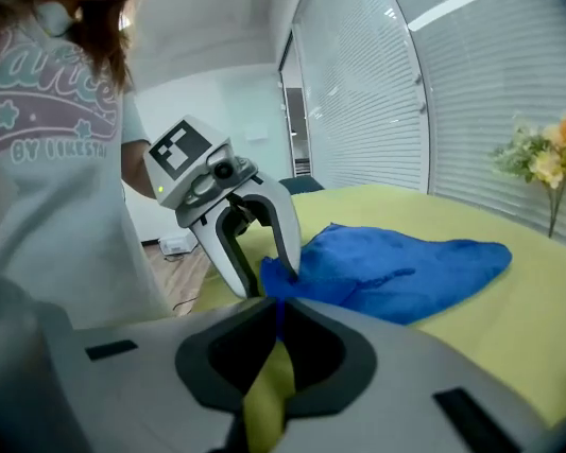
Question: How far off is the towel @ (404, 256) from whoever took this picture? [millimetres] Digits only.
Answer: 162

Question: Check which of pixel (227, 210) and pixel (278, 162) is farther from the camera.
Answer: pixel (278, 162)

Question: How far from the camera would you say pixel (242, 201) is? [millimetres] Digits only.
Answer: 162

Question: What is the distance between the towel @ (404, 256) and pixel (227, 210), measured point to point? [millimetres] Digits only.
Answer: 203

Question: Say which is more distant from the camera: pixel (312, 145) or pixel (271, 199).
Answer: pixel (312, 145)

